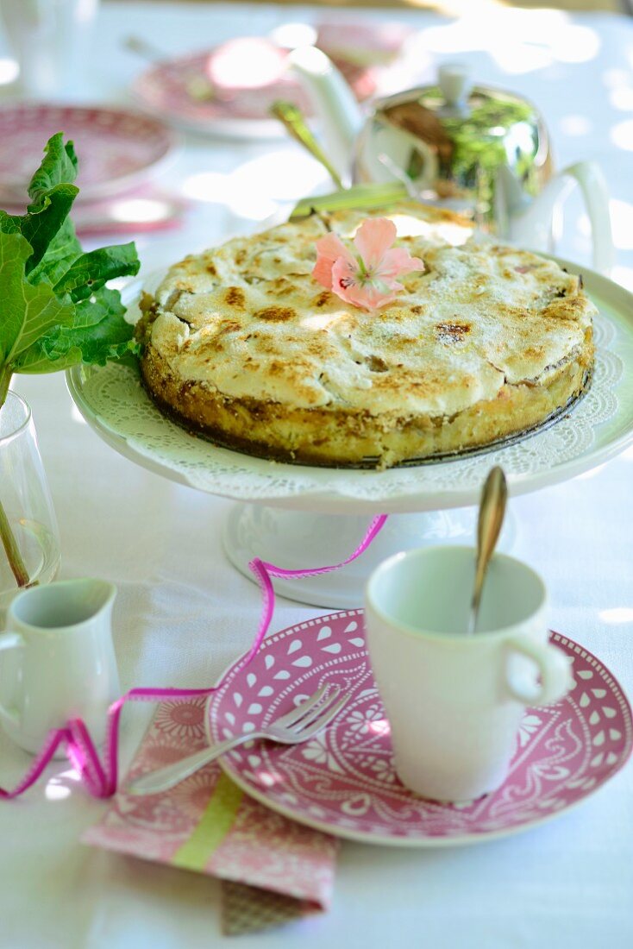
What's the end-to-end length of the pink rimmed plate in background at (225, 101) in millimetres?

206

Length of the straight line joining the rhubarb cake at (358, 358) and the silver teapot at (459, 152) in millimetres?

338

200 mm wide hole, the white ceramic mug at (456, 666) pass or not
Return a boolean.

true

